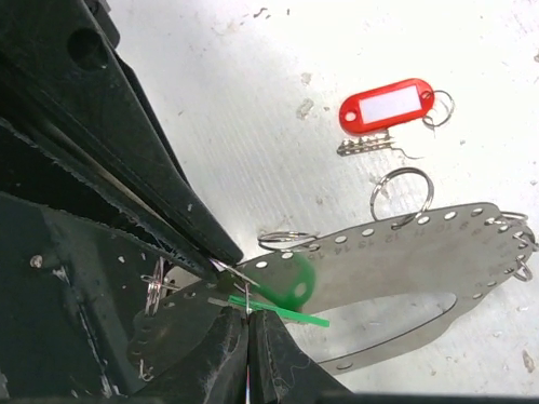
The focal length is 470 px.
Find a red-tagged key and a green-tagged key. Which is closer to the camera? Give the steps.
Red-tagged key: at (387, 105), depth ≈ 24.6 cm
Green-tagged key: at (285, 279), depth ≈ 16.2 cm
Compare the depths: 16.2 < 24.6
Closer: green-tagged key
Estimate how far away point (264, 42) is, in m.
0.265
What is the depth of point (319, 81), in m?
0.257
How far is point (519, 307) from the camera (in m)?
0.233
